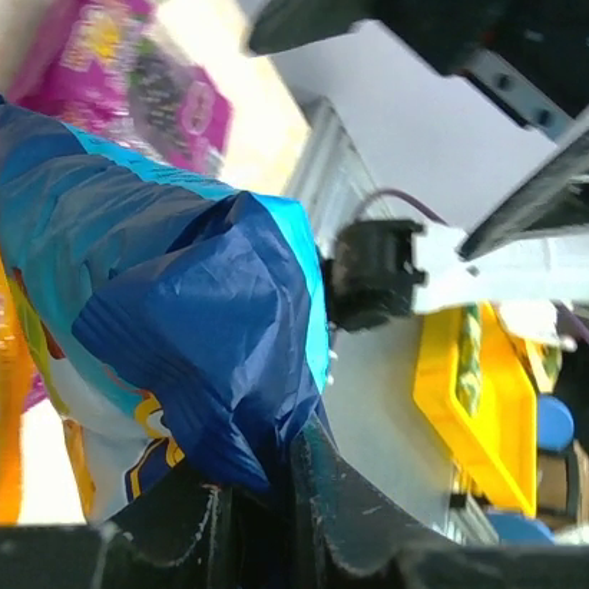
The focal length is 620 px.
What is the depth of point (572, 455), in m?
1.526
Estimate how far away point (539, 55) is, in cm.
22.2
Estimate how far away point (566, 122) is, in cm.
21.9
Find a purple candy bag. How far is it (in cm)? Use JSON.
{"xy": [102, 78], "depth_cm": 37.9}
